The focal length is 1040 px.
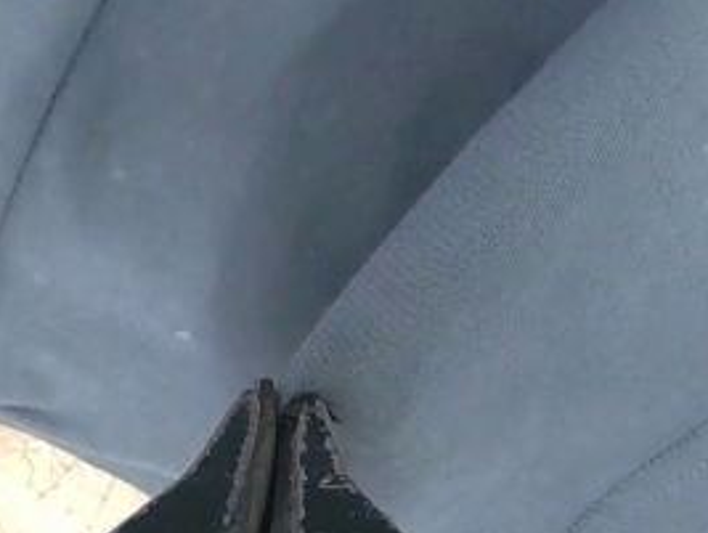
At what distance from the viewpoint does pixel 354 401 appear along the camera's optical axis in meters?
0.165

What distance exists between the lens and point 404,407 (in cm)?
17.2

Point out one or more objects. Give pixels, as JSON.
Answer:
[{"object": "blue-grey cloth", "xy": [544, 51]}]

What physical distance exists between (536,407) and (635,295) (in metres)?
0.027

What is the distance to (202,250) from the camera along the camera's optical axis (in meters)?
0.202

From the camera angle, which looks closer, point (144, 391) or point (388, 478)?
point (388, 478)

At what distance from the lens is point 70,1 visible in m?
0.185

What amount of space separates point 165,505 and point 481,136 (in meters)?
0.085

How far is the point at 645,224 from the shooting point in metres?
0.178

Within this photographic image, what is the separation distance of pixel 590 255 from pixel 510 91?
3.6 cm

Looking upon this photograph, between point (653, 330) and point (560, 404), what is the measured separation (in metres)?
0.022

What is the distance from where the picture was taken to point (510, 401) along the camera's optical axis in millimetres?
186

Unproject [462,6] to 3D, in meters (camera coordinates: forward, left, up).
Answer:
(0.186, -0.019, 0.046)

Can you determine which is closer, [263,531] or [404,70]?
[263,531]

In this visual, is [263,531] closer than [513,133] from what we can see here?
Yes

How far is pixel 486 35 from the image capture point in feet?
0.616

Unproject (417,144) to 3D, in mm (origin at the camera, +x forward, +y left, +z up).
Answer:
(194, -12, 23)

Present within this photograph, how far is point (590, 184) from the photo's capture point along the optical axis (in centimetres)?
17.0
